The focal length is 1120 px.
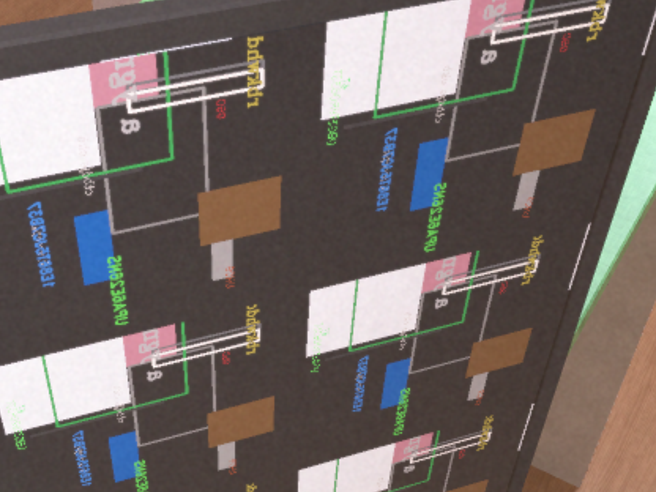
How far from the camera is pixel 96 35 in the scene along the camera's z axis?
0.256 meters

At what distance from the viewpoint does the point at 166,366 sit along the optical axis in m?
0.344

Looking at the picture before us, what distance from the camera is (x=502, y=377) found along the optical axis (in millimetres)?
419

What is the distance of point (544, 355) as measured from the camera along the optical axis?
419 mm

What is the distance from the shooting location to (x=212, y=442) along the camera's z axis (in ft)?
1.248

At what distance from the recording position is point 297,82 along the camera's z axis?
0.286 meters

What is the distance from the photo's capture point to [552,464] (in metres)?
1.824

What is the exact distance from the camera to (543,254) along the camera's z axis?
37.5 cm

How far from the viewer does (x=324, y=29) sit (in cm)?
27.8
